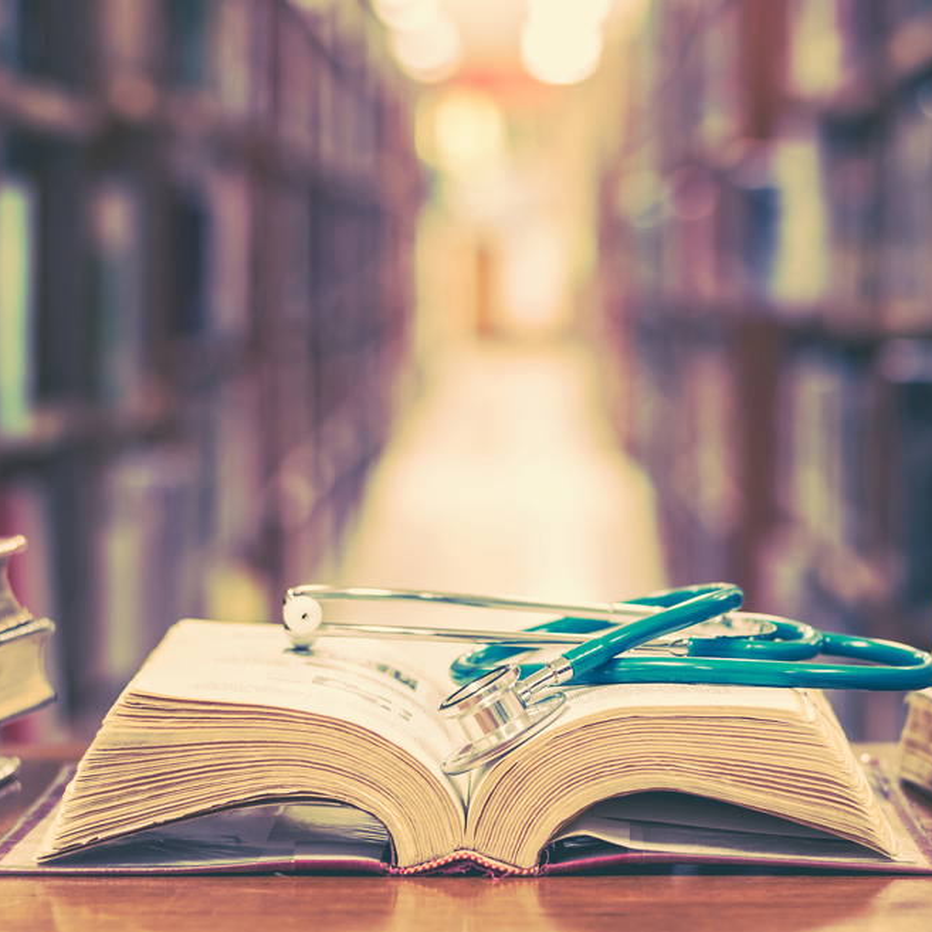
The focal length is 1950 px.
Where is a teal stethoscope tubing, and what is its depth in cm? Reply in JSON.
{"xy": [715, 666], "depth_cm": 73.3}
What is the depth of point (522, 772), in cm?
71.3
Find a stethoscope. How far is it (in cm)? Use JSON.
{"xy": [605, 657], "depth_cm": 73.1}
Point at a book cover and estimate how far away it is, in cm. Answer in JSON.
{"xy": [370, 843], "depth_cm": 74.6}
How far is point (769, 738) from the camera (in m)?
0.72
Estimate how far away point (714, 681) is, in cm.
73.1
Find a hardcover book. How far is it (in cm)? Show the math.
Pixel: (436, 820)
Opposite edges: (88, 756), (883, 792)
Apparent size = sqrt((883 - 88)^2 + (792 - 756)^2) = 796 px
Real size: about 29.4 cm
Distance = focal length * real size / apparent size = 1950 * 29.4 / 796 = 72.0 cm
